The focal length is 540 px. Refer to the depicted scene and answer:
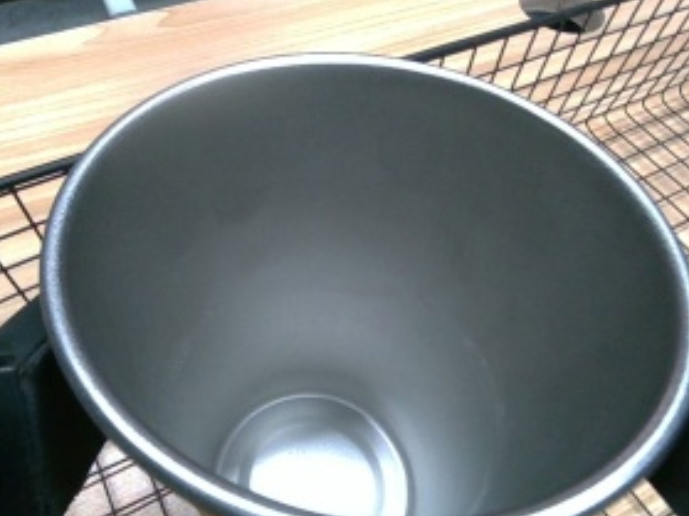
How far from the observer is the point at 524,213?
0.094 m

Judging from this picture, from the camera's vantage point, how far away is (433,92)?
3.63 inches

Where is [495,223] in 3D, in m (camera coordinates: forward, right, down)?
(0.099, 0.027, -0.006)

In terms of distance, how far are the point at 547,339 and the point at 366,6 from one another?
0.267 m

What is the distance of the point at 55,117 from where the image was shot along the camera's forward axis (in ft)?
0.761

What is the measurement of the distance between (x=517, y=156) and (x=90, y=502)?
14.8 centimetres

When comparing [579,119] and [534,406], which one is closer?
[534,406]

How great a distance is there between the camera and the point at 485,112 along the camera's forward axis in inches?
3.57

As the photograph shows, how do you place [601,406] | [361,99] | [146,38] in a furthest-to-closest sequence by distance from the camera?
1. [146,38]
2. [361,99]
3. [601,406]

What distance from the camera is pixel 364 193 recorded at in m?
0.108

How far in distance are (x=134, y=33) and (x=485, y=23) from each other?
0.193m

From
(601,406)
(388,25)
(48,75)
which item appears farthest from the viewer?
(388,25)

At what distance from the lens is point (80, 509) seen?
14.9cm

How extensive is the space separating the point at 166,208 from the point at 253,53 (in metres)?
0.210

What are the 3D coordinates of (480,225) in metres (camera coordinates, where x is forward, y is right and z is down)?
(0.101, 0.025, -0.006)

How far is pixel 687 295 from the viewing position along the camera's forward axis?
6.6cm

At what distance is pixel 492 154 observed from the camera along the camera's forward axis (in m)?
0.094

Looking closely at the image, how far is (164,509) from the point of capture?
0.499ft

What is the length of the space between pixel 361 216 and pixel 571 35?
0.263 meters

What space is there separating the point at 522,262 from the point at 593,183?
19 mm

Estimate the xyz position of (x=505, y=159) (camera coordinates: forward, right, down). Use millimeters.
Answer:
(93, 27, -17)

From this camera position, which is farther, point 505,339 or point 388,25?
point 388,25

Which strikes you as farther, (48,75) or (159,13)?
(159,13)
